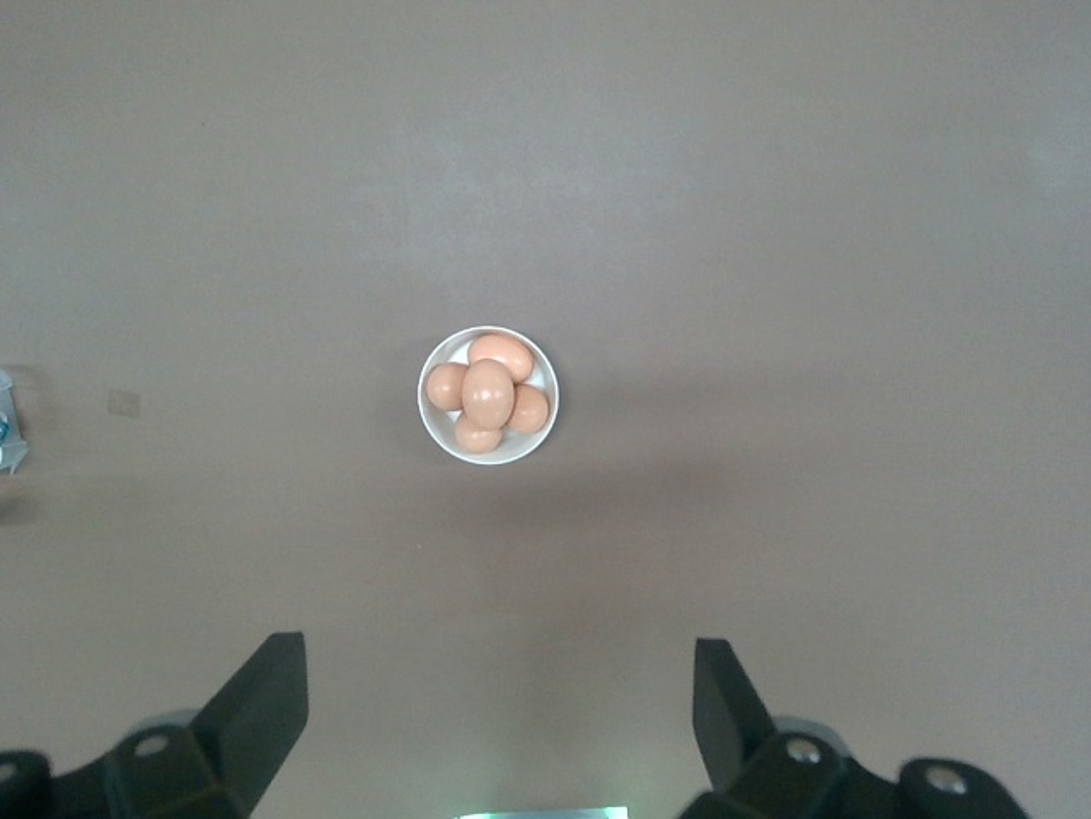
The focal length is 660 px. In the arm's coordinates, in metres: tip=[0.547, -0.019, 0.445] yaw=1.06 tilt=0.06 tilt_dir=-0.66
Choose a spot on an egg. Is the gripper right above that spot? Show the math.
Egg: at (502, 348)
Spot straight below the gripper: (536, 399)
Gap right in the picture ≈ -0.028 m
Gap up in the picture ≈ 0.043 m
Picture right, in the arm's axes = (cos(yaw), sin(yaw)) = (cos(1.06), sin(1.06)) = (0.489, 0.872)
Picture up, in the arm's axes = (-sin(yaw), cos(yaw)) = (-0.872, 0.489)
Move = gap right × picture right + gap up × picture up = -0.028 × (0.489, 0.872) + 0.043 × (-0.872, 0.489) = (-0.051, -0.003) m
Target = tip + move = (0.547, -0.019) + (-0.051, -0.003) = (0.496, -0.022) m
Distance to move = √((-0.051)² + (-0.003)²) = 0.051 m
Lined up (within 0.02 m)? 0.051 ≥ 0.02, so no
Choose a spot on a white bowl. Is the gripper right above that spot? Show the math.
White bowl: at (517, 444)
Spot straight below the gripper: (536, 399)
Gap right in the picture ≈ -0.018 m
Gap up in the picture ≈ -0.040 m
Picture right, in the arm's axes = (cos(yaw), sin(yaw)) = (cos(1.06), sin(1.06)) = (0.489, 0.872)
Picture up, in the arm's axes = (-sin(yaw), cos(yaw)) = (-0.872, 0.489)
Move = gap right × picture right + gap up × picture up = -0.018 × (0.489, 0.872) + (-0.040) × (-0.872, 0.489) = (0.026, -0.035) m
Target = tip + move = (0.547, -0.019) + (0.026, -0.035) = (0.573, -0.054) m
Distance to move = √(0.026² + (-0.035)²) = 0.044 m
Lined up (within 0.02 m)? 0.044 ≥ 0.02, so no
